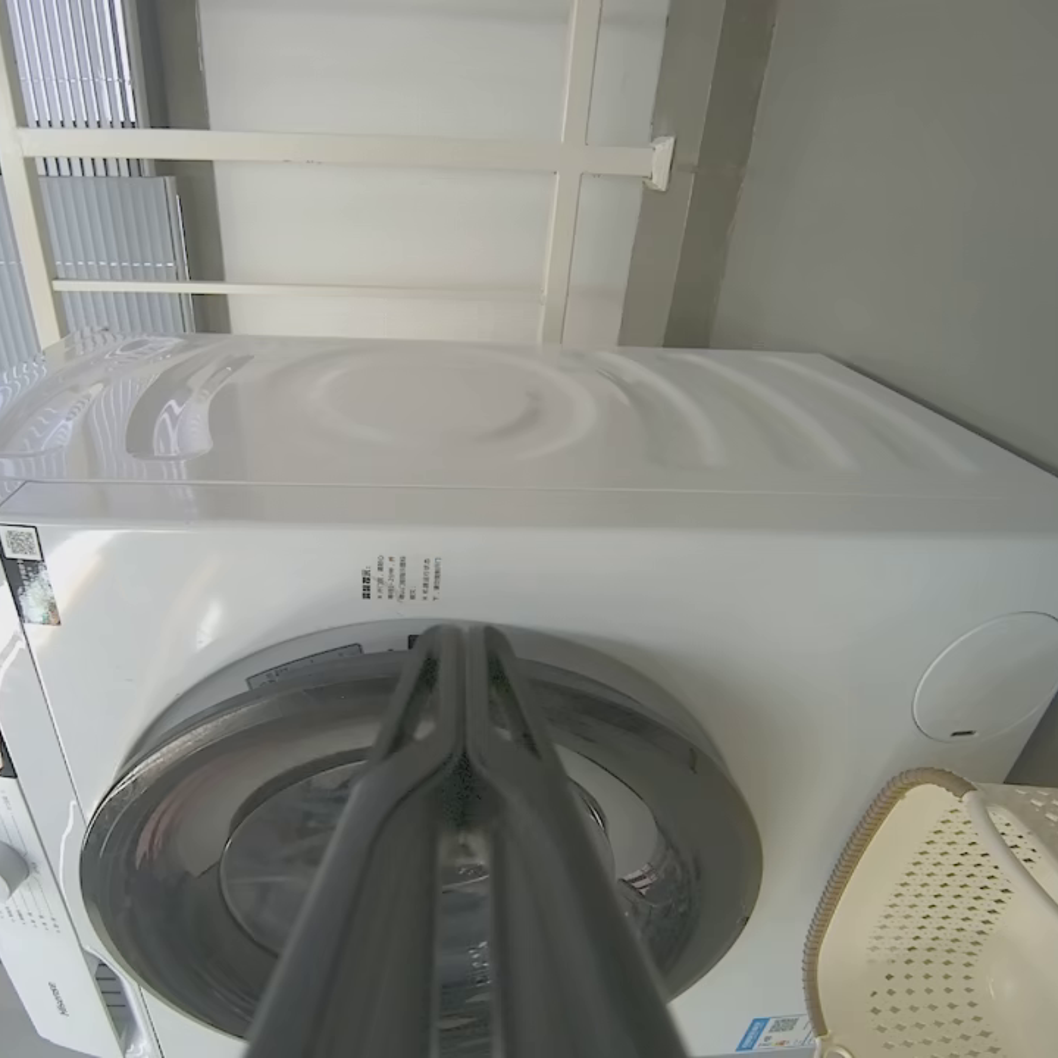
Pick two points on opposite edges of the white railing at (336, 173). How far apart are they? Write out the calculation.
Actual size ≈ 88.1 cm
Endpoints: (2, 173), (667, 173)
Size in the image = 667 − 2 = 665 px
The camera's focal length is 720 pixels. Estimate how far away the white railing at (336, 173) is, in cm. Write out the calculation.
Distance = focal length × actual size / size in the image = 720 × 88.1 / 665 = 95.4 cm
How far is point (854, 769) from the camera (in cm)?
45.8
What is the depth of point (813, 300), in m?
0.753
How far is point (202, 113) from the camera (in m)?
0.999
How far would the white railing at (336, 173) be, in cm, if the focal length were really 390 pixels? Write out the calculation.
Distance = focal length × actual size / size in the image = 390 × 88.1 / 665 = 51.7 cm
